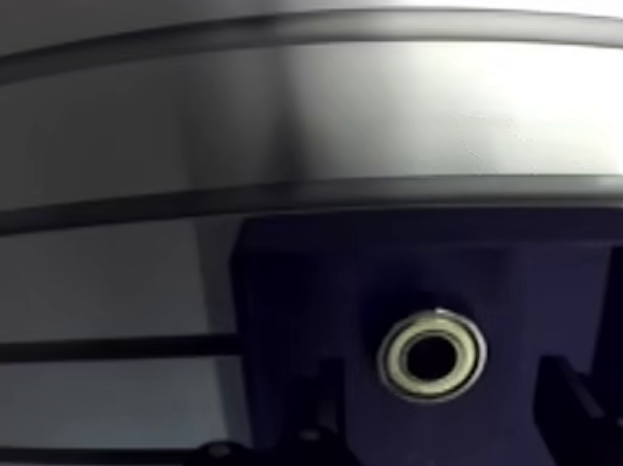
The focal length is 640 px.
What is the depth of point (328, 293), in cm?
19.5
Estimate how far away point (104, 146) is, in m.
0.177
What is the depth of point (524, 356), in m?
0.206
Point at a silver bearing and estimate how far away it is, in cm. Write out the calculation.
Location: (433, 344)
Edges: (379, 356), (485, 356)
Size in the image = 485 - 379 = 106 px
Actual size: about 3.3 cm
Distance from the camera = focal length * actual size / size in the image = 640 * 3.3 / 106 = 19.9 cm
